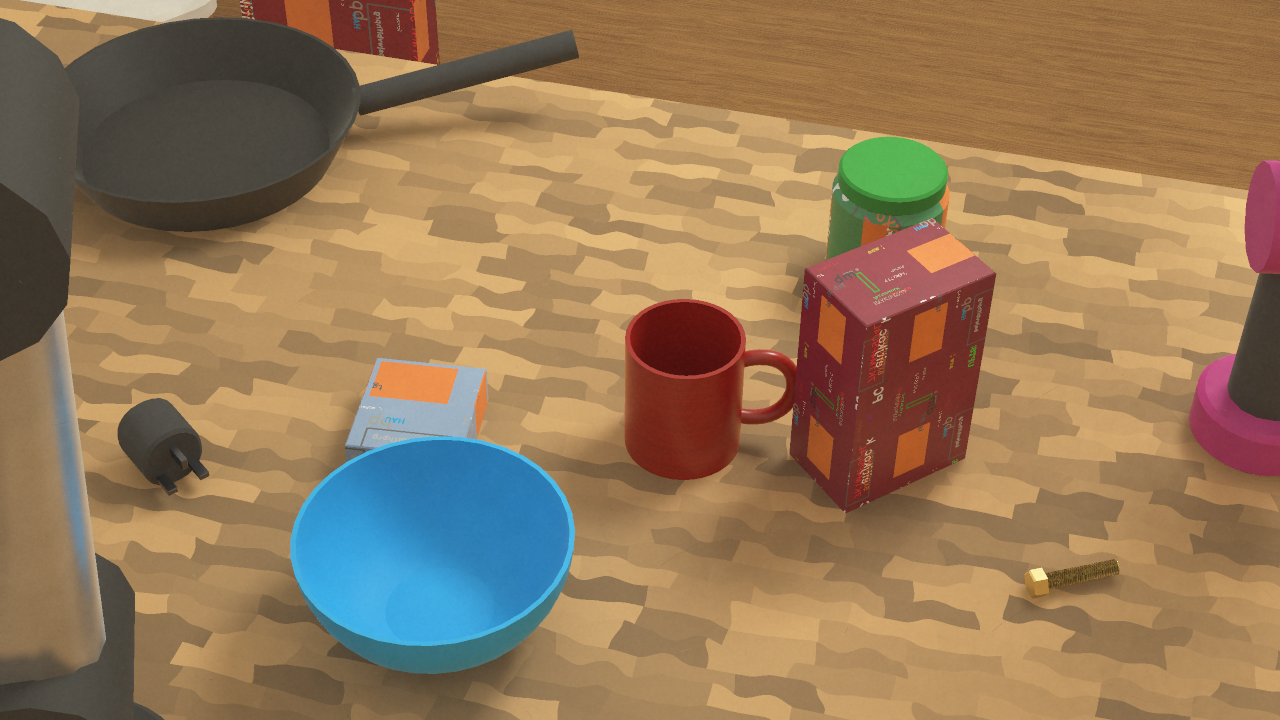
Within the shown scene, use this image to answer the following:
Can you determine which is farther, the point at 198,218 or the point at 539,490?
the point at 198,218

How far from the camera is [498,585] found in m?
1.16

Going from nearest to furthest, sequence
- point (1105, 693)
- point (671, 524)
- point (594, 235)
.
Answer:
point (1105, 693), point (671, 524), point (594, 235)

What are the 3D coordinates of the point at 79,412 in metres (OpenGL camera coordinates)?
(-0.366, -0.034, -1.277)

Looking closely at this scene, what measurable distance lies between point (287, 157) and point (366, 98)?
75mm

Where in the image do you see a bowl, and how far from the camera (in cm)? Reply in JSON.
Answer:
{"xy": [433, 552], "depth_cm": 118.0}

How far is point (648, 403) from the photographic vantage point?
120.2 centimetres

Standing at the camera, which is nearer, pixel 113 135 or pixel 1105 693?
pixel 1105 693

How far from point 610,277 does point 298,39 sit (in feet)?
1.14

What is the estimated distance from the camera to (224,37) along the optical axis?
1.55m

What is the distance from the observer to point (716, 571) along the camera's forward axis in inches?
46.43

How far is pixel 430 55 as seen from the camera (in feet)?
9.32

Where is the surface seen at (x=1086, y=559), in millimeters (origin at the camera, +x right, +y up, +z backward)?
(271, -121, -1189)

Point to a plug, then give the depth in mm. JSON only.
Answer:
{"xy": [161, 443], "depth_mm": 1202}

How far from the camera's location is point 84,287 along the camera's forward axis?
4.497 feet

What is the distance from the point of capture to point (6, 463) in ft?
2.67

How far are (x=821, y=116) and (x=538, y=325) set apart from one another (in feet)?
5.31

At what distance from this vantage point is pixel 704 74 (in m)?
2.97

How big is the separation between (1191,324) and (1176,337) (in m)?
0.02
